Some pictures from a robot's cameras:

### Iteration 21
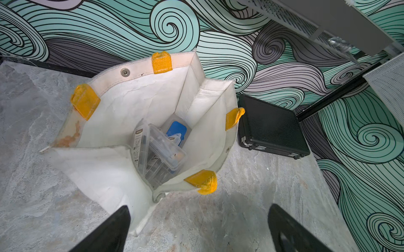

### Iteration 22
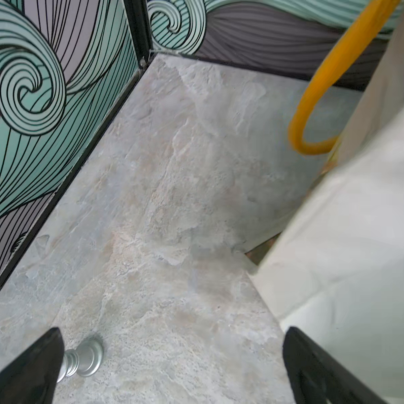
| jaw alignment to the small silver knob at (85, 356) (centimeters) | 9.2 left, then 15.2 down |
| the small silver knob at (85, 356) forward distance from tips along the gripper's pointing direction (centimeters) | 8.4 |
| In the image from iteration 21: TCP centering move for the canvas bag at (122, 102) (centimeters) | 14.3 left, then 1.0 up |
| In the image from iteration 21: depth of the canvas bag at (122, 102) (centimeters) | 26.4 |
